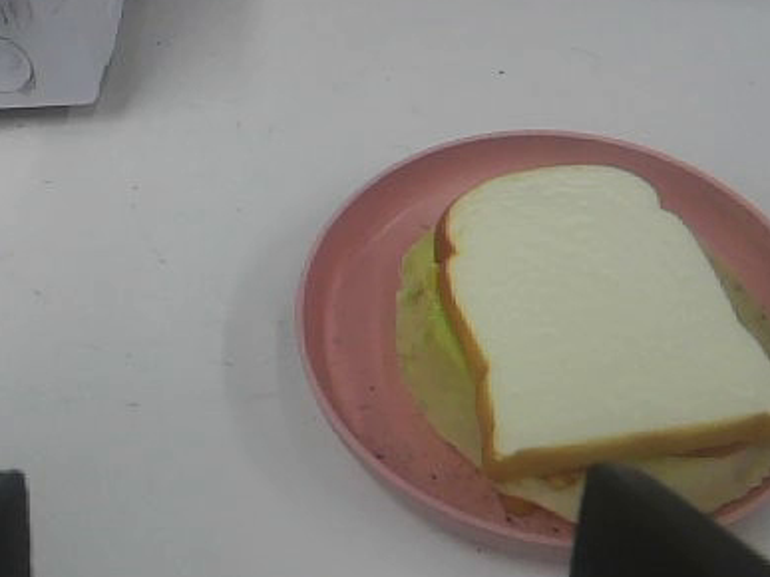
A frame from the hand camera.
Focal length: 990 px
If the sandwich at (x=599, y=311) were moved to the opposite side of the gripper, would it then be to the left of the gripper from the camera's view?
Yes
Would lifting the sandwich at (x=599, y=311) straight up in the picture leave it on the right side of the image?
Yes
